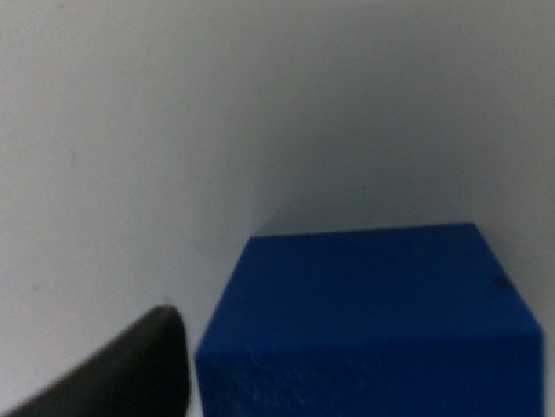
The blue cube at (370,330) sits 18 mm from the gripper's fingertips.
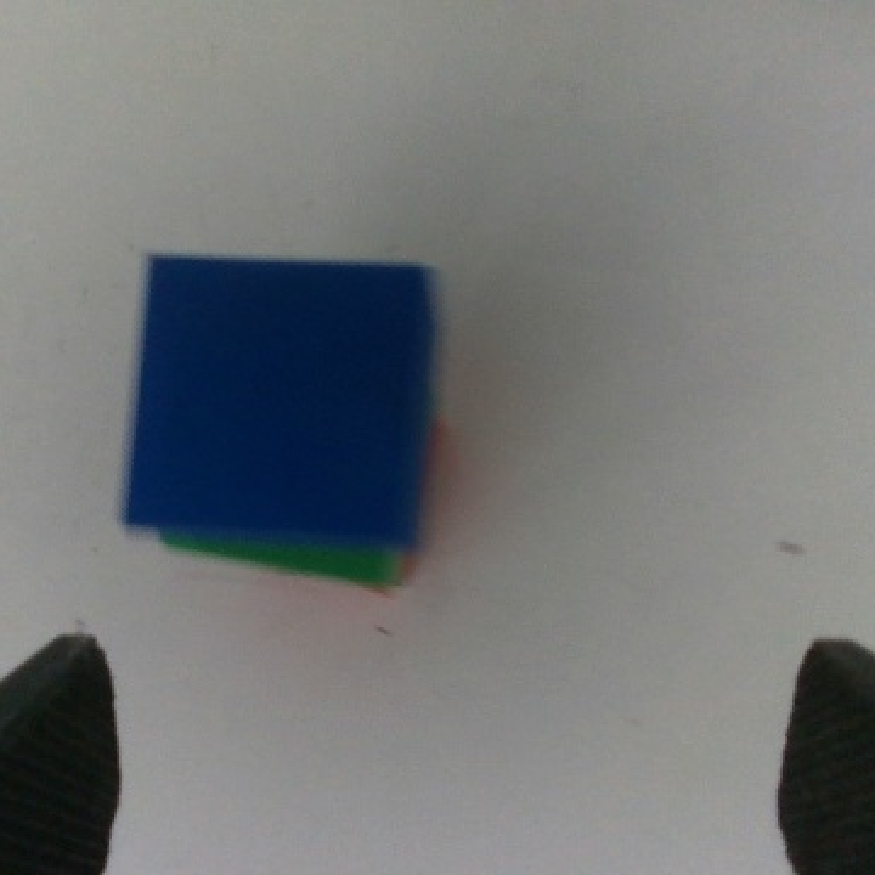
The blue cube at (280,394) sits 89 mm from the gripper's fingertips.
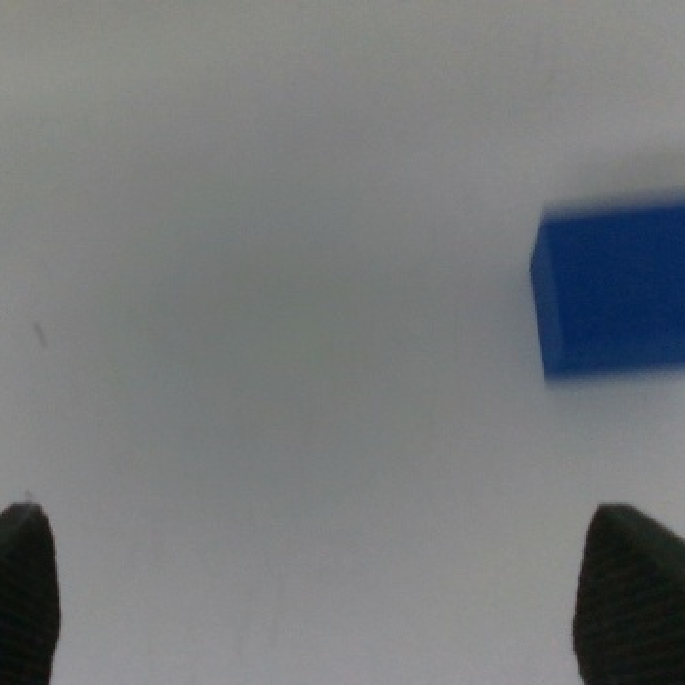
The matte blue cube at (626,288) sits 205 mm from the gripper's fingertips.
